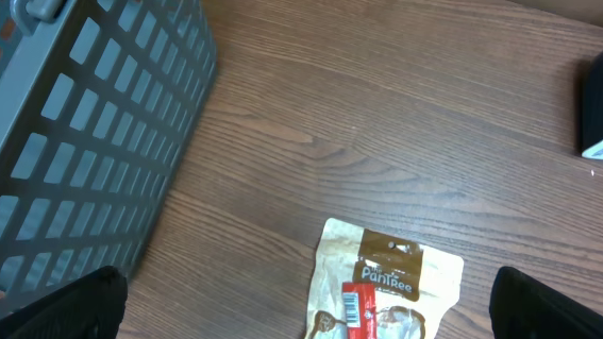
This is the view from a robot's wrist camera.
[INFO] depth to the spot at pixel (269, 191): 0.411 m
[INFO] camera range to the spot at pixel (224, 27): 0.453 m
[INFO] the spot at pixel (368, 37) distance from lens: 0.435 m
[INFO] range to the spot at pixel (10, 181): 0.174 m
[INFO] the spot at pixel (554, 163) vs the spot at pixel (43, 148) closest: the spot at pixel (43, 148)
